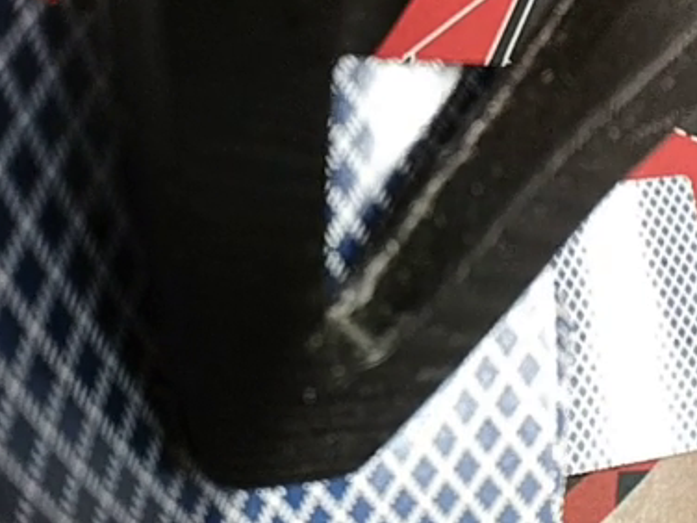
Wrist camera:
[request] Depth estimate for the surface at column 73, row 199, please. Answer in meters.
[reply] approximately 0.037 m
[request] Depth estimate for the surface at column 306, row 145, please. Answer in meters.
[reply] approximately 0.029 m
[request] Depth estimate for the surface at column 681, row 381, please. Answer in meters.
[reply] approximately 0.165 m
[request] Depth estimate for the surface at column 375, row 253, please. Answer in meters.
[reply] approximately 0.050 m
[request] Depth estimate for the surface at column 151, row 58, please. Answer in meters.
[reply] approximately 0.025 m
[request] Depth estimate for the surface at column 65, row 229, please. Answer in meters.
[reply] approximately 0.037 m
